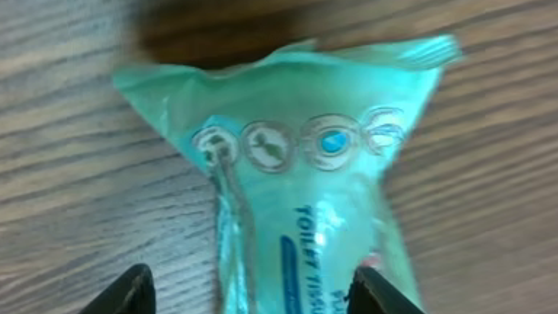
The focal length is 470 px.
1. Please say distance from gripper finger tip until the teal packet near column 289, row 122.
[a] 4.0 centimetres
[b] 8.8 centimetres
a
